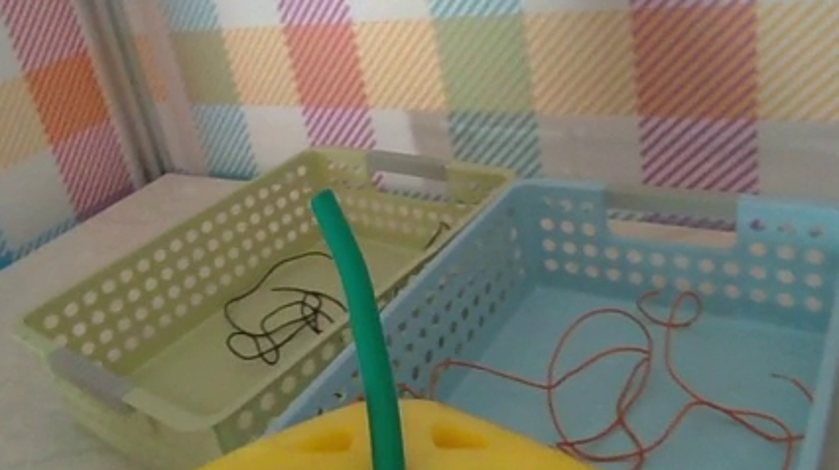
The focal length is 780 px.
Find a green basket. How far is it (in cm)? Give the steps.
Pixel: (138, 341)
Edge pixels: (75, 415), (493, 168)
Apparent span = sqrt((493 - 75)**2 + (415 - 168)**2) = 486 px
Actual span ~ 32.1 cm
Depth = focal length * actual span / apparent span = 780 * 32.1 / 486 = 51.5 cm
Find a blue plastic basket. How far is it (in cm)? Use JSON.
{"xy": [544, 258], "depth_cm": 53.6}
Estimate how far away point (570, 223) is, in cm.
51.5
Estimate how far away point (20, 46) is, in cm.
83.4
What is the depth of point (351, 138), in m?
0.790
